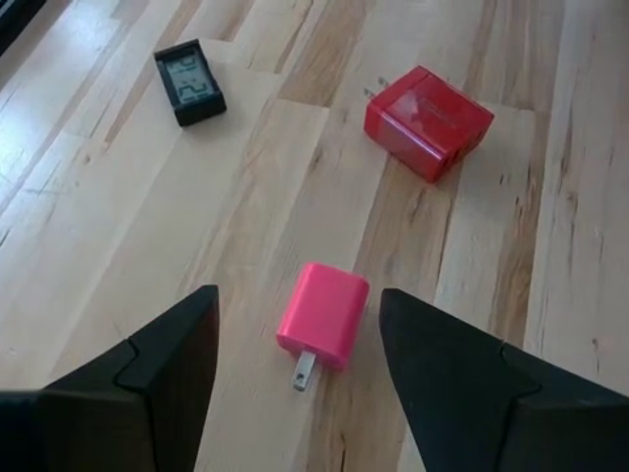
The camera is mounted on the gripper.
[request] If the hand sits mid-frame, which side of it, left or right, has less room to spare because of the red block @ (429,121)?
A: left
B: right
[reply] B: right
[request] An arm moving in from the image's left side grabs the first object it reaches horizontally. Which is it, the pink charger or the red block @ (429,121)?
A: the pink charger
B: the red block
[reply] A: the pink charger
